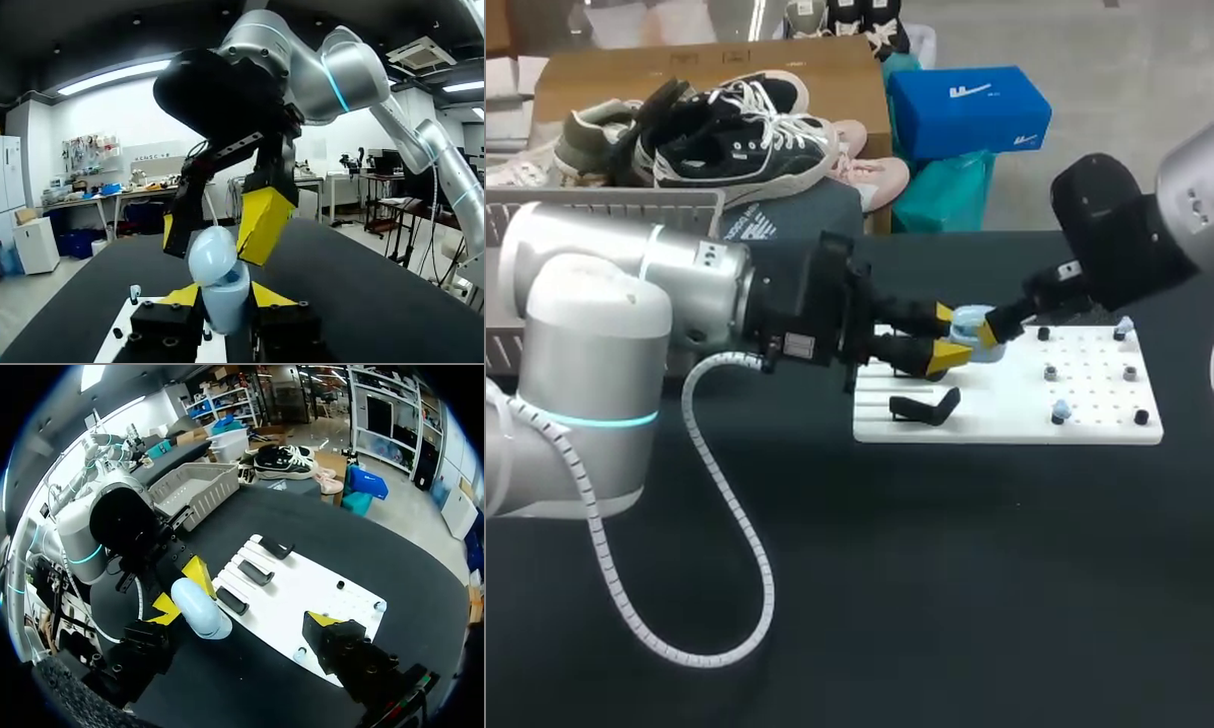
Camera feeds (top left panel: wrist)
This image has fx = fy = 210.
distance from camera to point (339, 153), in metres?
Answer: 3.246 metres.
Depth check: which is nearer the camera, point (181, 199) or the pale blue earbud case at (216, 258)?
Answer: The pale blue earbud case at (216, 258).
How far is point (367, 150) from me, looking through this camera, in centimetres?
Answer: 333.8 centimetres.
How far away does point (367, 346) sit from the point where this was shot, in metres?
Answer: 0.162 metres.
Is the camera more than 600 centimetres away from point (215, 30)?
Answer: No.
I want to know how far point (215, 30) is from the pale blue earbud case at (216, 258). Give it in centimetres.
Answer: 331.7 centimetres.
